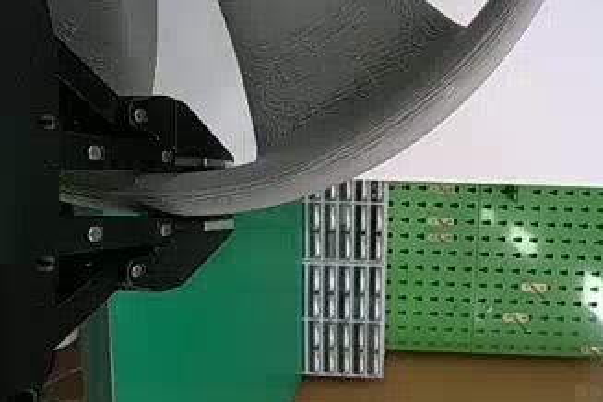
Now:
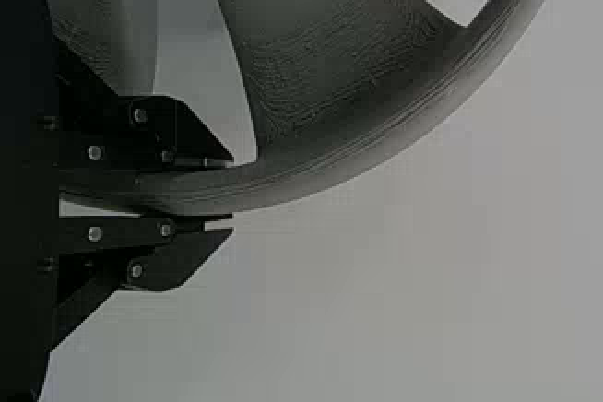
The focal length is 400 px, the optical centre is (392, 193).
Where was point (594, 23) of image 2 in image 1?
out of view
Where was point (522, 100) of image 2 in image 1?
out of view
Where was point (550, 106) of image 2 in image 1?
out of view
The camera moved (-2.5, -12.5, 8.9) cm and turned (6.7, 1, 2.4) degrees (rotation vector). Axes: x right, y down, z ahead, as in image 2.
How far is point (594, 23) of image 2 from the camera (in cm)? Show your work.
Same point in image 1: out of view, so can't triangulate
Depth by eye ≈ 25.8 cm
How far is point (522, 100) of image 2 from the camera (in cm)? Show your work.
Same point in image 1: out of view, so can't triangulate
Depth by eye ≈ 25.8 cm
